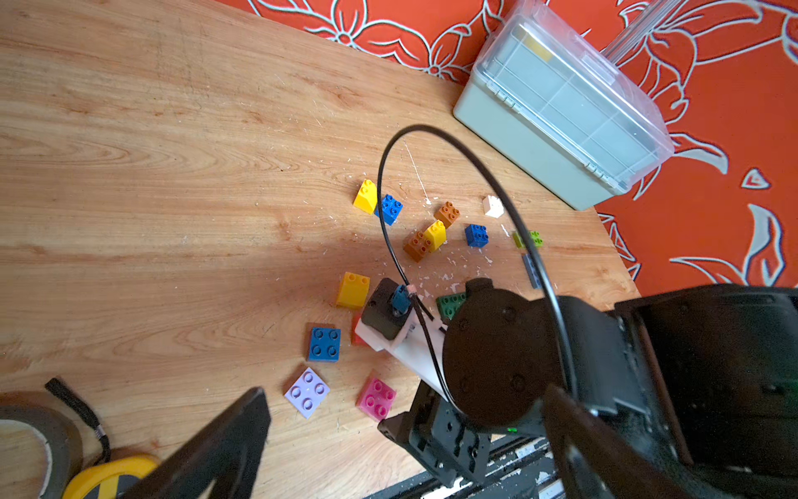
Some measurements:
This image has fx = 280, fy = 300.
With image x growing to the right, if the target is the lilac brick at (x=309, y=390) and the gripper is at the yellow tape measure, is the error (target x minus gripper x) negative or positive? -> positive
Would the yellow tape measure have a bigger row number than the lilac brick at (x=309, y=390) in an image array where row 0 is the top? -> yes
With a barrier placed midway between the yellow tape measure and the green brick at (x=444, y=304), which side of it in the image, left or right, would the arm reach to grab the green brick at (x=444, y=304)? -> right
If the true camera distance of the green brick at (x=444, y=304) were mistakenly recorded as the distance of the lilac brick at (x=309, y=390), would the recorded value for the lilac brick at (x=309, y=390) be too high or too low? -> too high
